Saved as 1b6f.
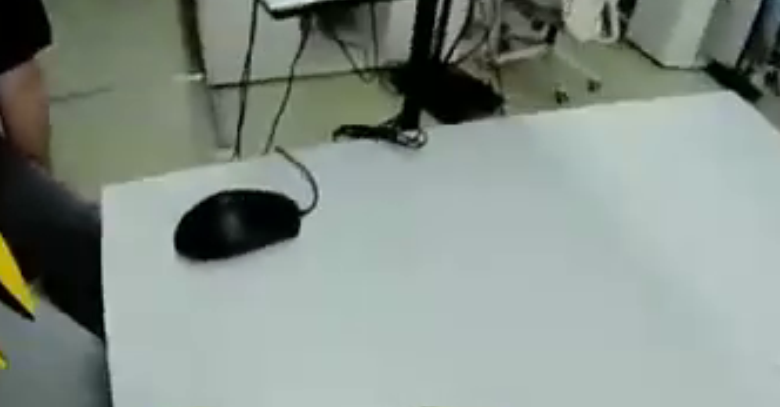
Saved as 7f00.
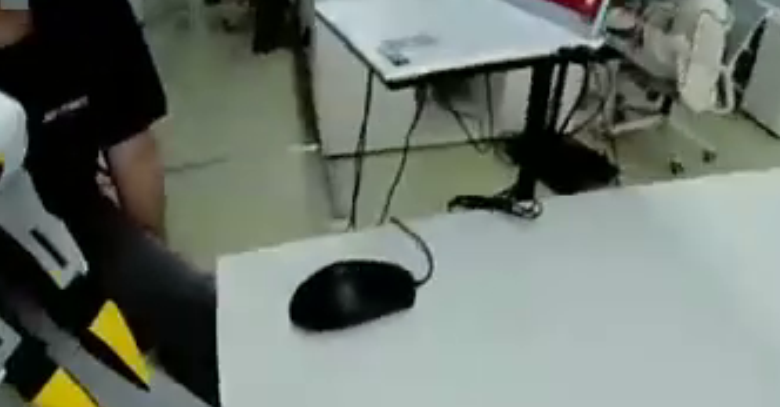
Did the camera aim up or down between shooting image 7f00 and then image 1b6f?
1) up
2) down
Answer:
2
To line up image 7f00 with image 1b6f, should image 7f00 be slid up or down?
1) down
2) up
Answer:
2
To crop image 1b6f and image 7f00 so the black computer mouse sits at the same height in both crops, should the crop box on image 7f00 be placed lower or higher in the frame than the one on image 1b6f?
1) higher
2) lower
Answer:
2
